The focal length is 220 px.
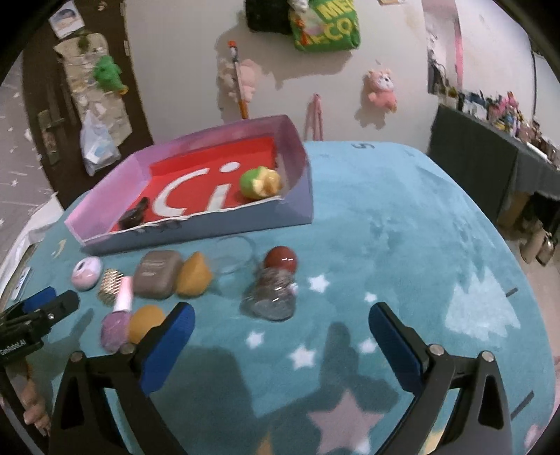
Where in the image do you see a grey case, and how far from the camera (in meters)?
(158,274), 0.164 meters

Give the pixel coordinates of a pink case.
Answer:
(86, 272)

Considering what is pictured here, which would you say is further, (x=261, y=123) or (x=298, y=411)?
(x=261, y=123)

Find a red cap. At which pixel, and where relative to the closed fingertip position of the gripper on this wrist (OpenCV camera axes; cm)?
[281,258], offset (0.0, -2.5, 2.3)

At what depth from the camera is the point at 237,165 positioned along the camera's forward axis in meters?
0.333

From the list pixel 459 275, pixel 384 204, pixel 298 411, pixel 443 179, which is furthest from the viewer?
pixel 443 179

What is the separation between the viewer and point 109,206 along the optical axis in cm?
26.6

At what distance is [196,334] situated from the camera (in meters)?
0.141

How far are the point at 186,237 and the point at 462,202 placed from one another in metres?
0.349

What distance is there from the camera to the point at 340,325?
0.134 meters

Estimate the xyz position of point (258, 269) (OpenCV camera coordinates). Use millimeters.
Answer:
(-19, 22, 179)

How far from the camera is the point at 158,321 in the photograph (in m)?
0.132

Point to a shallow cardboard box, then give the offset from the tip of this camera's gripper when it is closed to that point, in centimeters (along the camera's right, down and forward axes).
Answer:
[301, 210], offset (1.8, -6.7, 6.8)

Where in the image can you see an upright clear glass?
(233, 254)

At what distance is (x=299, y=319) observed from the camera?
14.2 centimetres

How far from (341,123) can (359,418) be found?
1.277 metres

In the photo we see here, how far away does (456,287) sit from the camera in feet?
0.436

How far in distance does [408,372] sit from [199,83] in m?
1.363

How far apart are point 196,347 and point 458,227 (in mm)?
280

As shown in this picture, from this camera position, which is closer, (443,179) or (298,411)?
(298,411)

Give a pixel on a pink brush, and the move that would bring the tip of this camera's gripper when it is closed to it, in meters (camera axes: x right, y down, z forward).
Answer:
(121, 315), offset (-0.132, 0.023, 0.004)

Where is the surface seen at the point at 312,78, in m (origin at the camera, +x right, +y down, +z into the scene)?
(0.169, -0.869, 0.878)

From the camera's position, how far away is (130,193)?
1.058 feet
